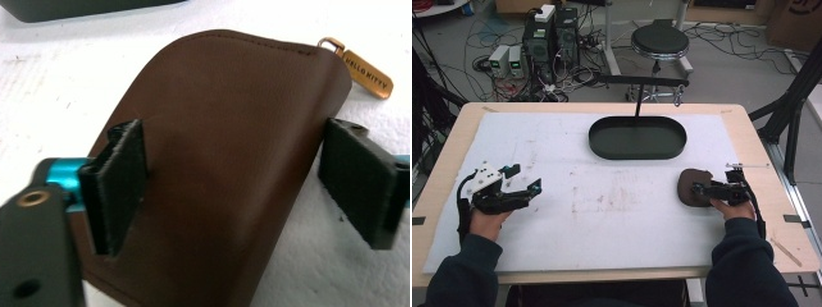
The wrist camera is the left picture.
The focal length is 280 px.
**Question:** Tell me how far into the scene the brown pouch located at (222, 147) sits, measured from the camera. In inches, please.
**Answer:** about 3.8 inches

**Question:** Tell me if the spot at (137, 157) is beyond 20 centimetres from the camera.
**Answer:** no

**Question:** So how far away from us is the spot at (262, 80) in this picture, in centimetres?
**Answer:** about 9.9 centimetres

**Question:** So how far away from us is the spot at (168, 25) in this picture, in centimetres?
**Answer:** about 17.3 centimetres

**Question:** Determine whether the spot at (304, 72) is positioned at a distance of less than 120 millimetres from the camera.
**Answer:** yes

